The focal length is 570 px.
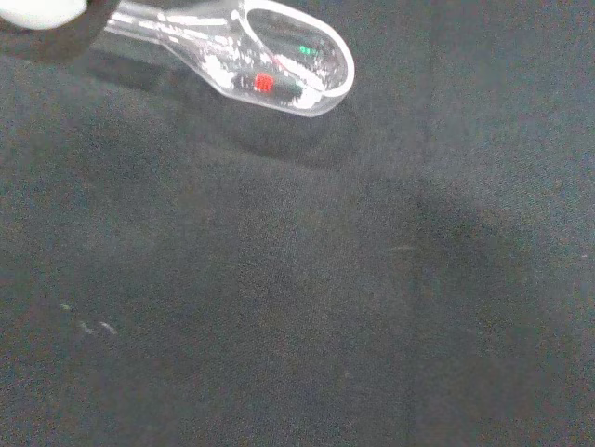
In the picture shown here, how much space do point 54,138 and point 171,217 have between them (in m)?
0.05

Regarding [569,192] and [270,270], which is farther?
[569,192]

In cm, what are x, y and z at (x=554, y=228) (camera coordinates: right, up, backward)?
(10.1, -0.2, -22.7)

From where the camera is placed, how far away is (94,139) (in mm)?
205

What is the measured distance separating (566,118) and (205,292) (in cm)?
17.7

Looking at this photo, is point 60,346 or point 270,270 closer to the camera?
point 60,346

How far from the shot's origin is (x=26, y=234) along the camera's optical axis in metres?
0.19

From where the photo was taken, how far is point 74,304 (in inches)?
7.07

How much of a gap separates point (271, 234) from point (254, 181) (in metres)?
0.02

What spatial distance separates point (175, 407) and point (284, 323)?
4.3cm

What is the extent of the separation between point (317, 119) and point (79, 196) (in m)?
0.09

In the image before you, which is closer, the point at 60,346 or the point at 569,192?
the point at 60,346

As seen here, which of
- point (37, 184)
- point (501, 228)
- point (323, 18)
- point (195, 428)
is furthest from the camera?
point (323, 18)

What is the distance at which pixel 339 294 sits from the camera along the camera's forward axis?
198 mm

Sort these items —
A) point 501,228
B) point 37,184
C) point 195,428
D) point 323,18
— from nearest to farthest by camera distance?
point 195,428, point 37,184, point 501,228, point 323,18

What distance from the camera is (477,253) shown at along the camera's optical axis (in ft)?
0.71

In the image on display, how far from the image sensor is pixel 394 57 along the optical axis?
250mm

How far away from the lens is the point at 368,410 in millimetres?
183

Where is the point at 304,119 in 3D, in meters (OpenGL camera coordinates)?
(0.002, 0.042, -0.226)

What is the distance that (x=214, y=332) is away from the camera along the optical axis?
0.603 ft

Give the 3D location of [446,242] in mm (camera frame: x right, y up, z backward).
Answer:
(55, -7, -215)

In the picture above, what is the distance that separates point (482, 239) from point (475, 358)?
0.153 ft

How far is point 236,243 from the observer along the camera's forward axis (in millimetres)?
198
